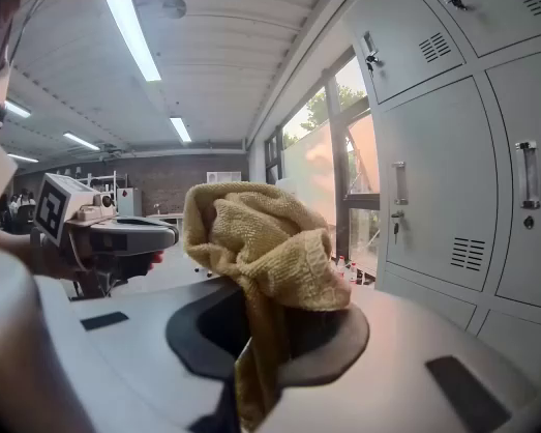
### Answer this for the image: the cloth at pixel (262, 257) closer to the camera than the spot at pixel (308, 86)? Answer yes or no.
yes

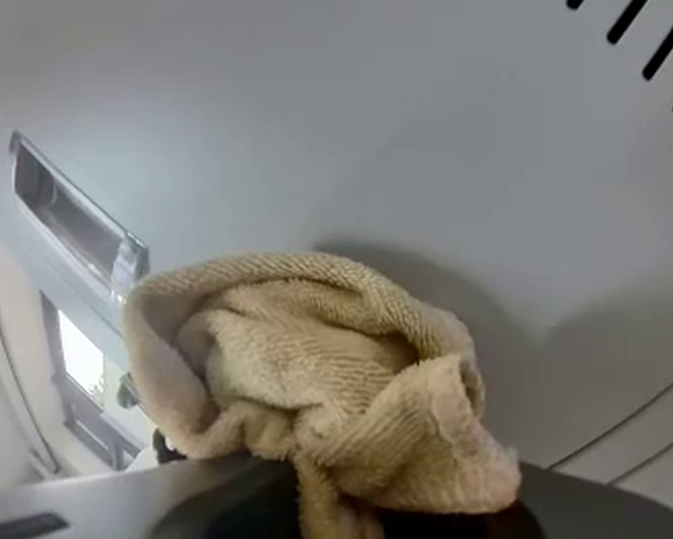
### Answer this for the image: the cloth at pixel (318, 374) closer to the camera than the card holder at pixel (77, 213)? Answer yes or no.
yes

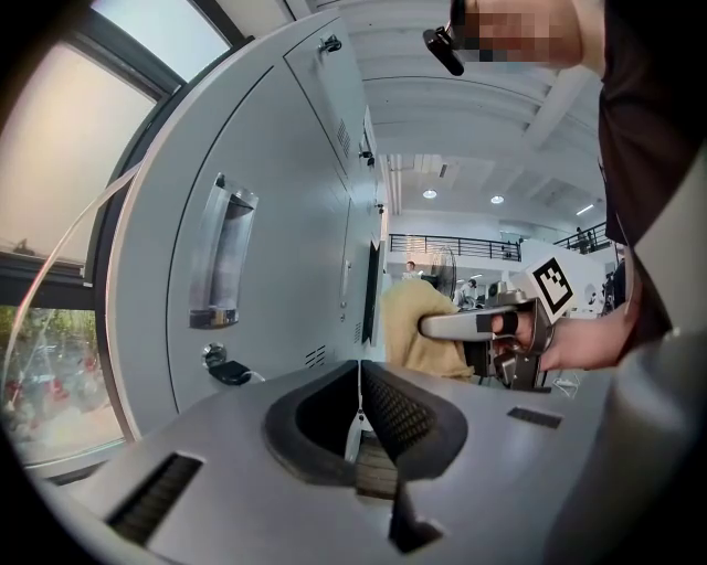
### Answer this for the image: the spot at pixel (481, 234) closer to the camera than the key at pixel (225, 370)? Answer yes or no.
no

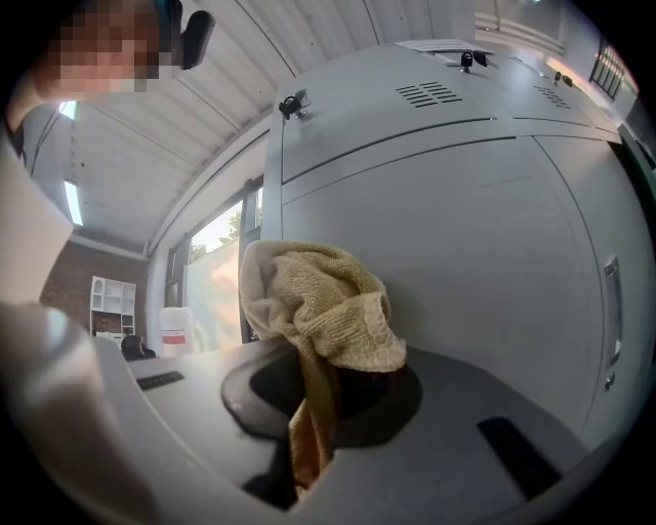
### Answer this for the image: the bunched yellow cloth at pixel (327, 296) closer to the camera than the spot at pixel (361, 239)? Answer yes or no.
yes

